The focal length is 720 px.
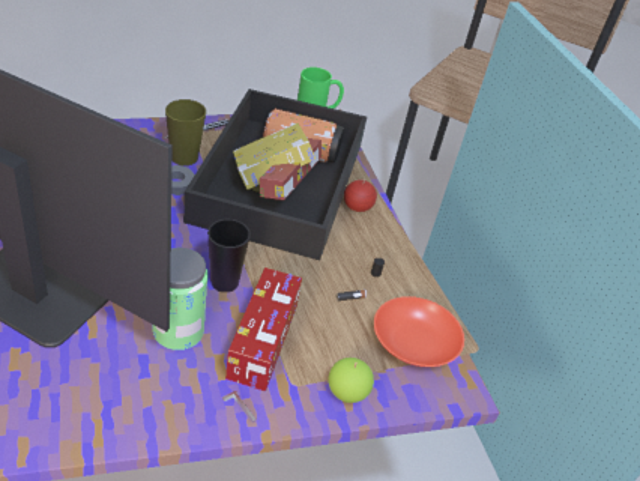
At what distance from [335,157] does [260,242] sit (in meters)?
0.286

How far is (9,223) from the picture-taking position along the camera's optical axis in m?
1.011

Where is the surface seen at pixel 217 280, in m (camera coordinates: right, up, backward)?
(-0.171, -0.066, -1.185)

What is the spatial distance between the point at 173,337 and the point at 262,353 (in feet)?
0.472

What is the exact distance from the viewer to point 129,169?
2.818 feet

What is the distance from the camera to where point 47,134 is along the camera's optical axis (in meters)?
0.897

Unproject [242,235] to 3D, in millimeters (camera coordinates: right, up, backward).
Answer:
(-128, 8, -1176)

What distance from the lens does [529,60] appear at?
5.151 feet

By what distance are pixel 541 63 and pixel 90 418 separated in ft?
3.673

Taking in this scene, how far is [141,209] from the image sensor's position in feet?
2.927

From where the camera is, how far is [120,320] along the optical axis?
1.124 m

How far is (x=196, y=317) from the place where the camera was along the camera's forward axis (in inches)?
41.84

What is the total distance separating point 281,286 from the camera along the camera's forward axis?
3.733 feet

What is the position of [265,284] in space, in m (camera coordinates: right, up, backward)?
(-0.088, -0.070, -1.135)

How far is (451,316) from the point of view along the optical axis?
1.203 meters
